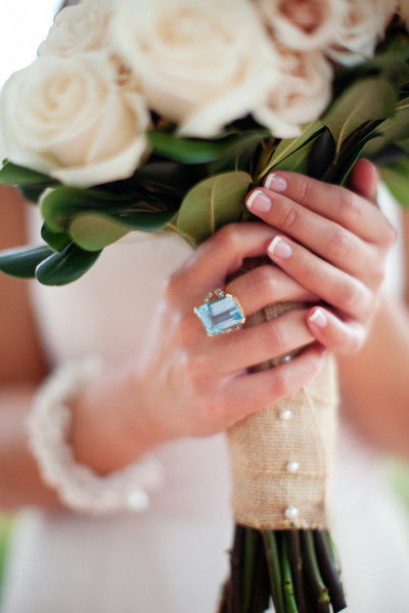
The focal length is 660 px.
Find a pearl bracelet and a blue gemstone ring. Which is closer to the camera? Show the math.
Pearl bracelet: at (61, 453), depth ≈ 32.1 cm
Blue gemstone ring: at (220, 313), depth ≈ 22.3 cm
Compare the depths: 22.3 < 32.1
Closer: blue gemstone ring
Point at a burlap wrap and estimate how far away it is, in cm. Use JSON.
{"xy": [283, 448], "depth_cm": 24.8}
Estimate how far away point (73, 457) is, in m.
0.33
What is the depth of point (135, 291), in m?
0.40
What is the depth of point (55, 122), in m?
0.18
